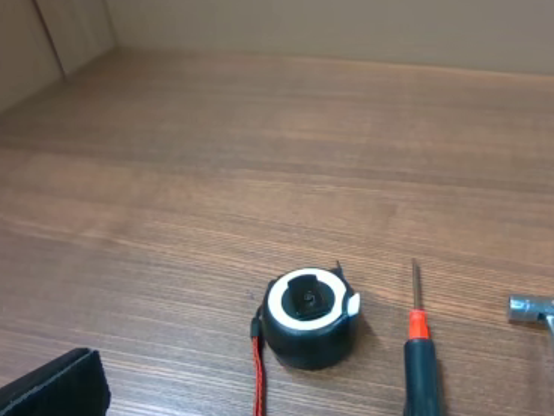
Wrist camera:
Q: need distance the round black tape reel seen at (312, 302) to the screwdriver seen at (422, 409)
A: About 8.0 cm.
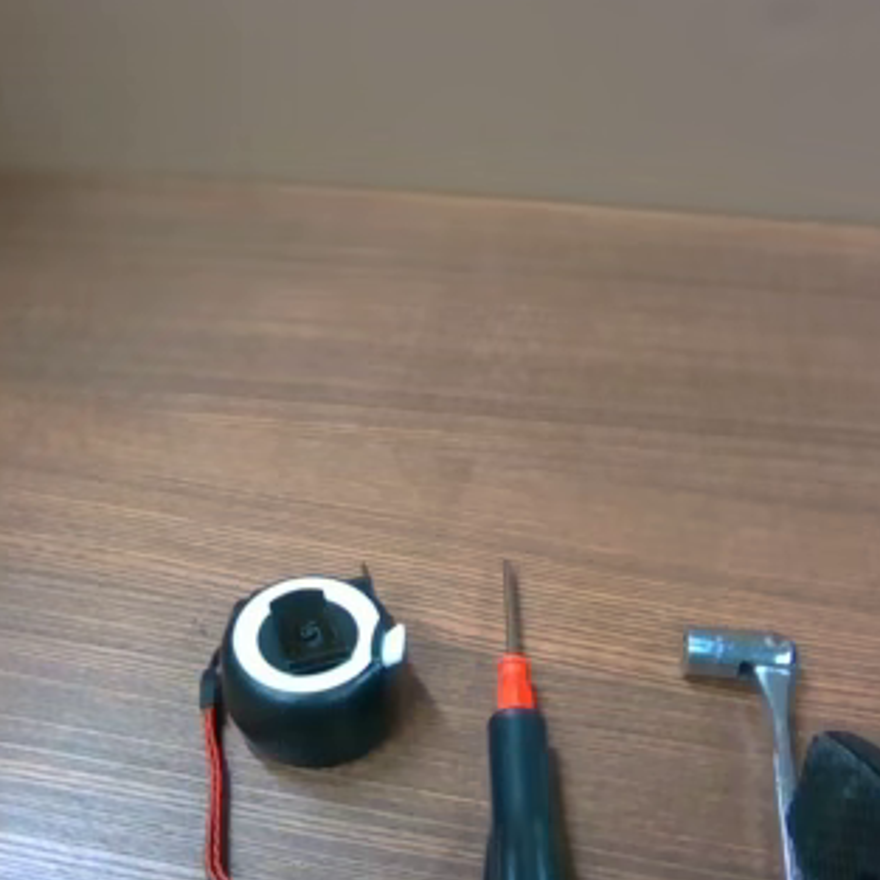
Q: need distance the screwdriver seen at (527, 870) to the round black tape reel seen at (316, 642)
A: About 8.7 cm.
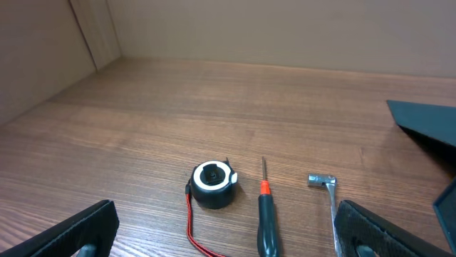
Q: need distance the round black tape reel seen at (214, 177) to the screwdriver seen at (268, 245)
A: About 9.2 cm.
